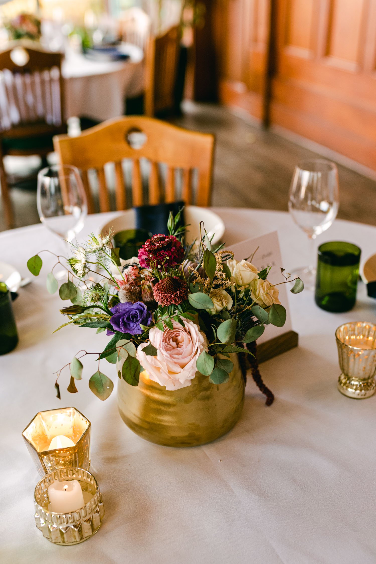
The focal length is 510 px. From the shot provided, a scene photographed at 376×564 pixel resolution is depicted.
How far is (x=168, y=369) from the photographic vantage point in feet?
1.75

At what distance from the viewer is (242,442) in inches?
26.1

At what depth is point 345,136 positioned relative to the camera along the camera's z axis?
12.5 feet

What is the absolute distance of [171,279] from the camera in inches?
20.3

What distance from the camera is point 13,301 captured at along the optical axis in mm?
981

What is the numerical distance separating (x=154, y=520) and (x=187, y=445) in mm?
106

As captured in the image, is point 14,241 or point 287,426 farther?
point 14,241

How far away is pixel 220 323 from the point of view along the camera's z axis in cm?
55

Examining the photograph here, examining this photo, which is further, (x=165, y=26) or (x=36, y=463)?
(x=165, y=26)

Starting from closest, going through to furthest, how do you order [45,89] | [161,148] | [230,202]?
[161,148] < [45,89] < [230,202]

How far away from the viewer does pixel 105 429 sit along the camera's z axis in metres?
0.70

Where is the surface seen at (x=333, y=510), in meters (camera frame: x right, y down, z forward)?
(0.16, 0.26, 0.57)

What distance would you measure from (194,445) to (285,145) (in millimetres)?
4024

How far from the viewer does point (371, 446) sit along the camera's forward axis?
25.7 inches

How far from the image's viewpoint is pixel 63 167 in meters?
1.04

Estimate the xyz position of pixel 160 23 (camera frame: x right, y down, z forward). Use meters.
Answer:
(-0.28, -2.65, 5.21)

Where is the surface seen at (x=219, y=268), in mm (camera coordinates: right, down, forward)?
(35, -14, 553)

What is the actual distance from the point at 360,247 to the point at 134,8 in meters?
4.64

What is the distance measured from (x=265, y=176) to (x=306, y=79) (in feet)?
3.36

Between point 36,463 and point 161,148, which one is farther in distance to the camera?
point 161,148

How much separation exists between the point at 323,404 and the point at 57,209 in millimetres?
650

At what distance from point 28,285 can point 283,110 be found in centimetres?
403

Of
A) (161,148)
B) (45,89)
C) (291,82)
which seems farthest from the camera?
(291,82)
